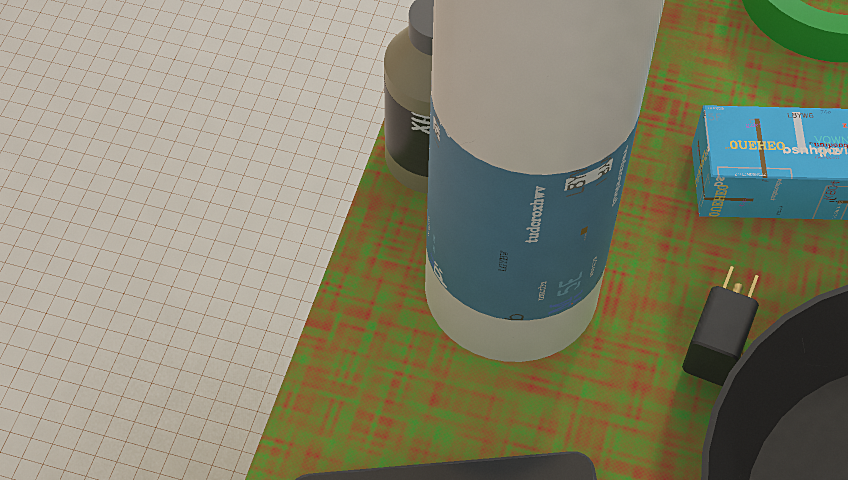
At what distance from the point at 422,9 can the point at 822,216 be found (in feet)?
0.789

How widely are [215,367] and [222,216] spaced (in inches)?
8.46

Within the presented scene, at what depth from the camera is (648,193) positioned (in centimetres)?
76.4

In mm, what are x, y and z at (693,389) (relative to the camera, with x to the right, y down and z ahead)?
(131, 73, 699)

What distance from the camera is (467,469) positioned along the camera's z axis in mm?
665

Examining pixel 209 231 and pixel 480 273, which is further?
pixel 209 231

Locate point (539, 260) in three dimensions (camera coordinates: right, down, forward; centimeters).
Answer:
(5.1, 0.9, 63.0)

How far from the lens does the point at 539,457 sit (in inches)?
26.34

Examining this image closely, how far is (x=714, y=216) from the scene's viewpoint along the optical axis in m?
0.755

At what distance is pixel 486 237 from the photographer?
622mm

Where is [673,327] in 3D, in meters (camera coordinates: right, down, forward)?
(0.125, 0.044, 0.719)

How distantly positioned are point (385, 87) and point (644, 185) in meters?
0.152

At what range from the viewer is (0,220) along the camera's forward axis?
1.794 metres

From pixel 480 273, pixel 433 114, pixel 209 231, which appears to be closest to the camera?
pixel 433 114

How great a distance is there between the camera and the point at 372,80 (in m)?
1.929

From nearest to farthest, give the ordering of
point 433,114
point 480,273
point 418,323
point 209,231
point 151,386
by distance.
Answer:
1. point 433,114
2. point 480,273
3. point 418,323
4. point 151,386
5. point 209,231

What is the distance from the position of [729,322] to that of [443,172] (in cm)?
16.9

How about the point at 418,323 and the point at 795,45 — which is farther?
the point at 795,45

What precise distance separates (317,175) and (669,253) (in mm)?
1132

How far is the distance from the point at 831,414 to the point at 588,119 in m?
0.229

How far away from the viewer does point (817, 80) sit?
0.809 m

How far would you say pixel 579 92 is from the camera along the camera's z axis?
0.536 meters

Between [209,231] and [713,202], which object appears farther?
[209,231]
